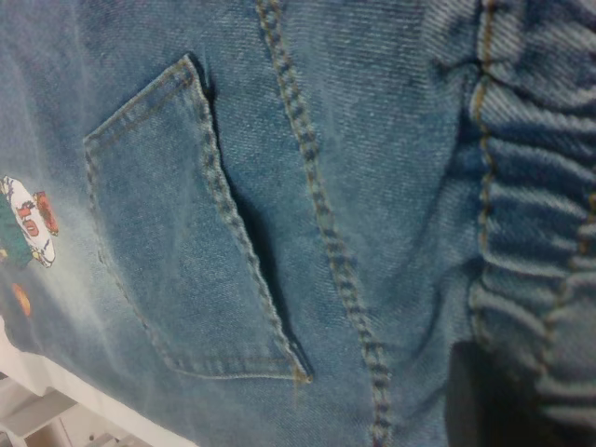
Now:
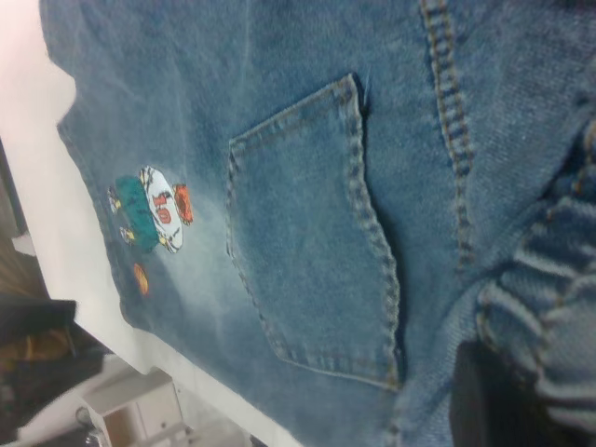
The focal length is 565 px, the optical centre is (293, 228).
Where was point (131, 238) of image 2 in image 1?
[5, 256]
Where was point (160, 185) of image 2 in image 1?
[21, 195]
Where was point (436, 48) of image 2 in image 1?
[265, 21]
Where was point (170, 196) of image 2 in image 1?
[33, 205]
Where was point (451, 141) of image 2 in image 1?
[294, 121]
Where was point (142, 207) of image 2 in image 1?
[10, 220]
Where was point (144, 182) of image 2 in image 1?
[6, 194]
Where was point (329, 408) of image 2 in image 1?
[223, 410]
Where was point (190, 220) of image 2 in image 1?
[57, 229]
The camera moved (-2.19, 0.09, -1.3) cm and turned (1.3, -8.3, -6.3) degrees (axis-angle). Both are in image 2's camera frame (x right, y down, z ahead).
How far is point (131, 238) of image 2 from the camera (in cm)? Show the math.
In image 1: (5, 256)
Lens distortion: small
Corrected for the turn = (5, 256) rotated by (-1.3, 8.3, 6.3) degrees = (99, 241)
Shift in x = 99 - 131 = -32 px
Pixels from centre = 99 - 293 = -194 px
Depth = (focal length × move right - pixels from centre × move ahead) / shift = (565 × (-2.19) - (-194) × (-1.3)) / (-32) = (-1237.35 - 252.2) / (-32) = -1489.55 / (-32) = 46.5 cm
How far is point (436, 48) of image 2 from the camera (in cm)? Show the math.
In image 1: (265, 21)
Lens distortion: small
Corrected for the turn = (265, 21) rotated by (-1.3, 8.3, 6.3) degrees = (369, 37)
Shift in x = 369 - 436 = -67 px
Pixels from centre = 369 - 293 = 76 px
Depth = (focal length × move right - pixels from centre × move ahead) / shift = (565 × (-2.19) - 76 × (-1.3)) / (-67) = (-1237.35 - (-98.8)) / (-67) = -1138.55 / (-67) = 17.0 cm
